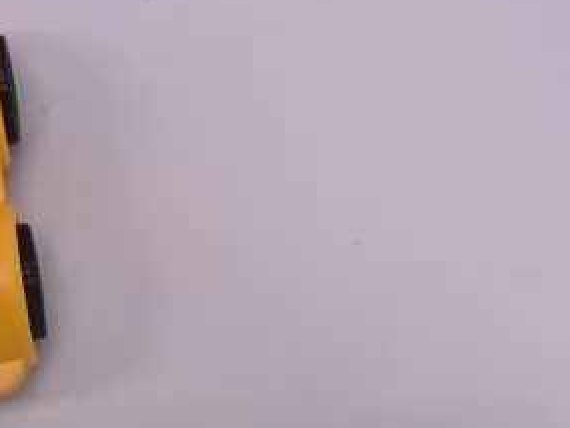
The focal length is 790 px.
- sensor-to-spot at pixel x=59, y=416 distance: 18.5 centimeters
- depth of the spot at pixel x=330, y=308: 20.8 centimeters
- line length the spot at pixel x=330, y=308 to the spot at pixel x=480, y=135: 7.2 centimeters
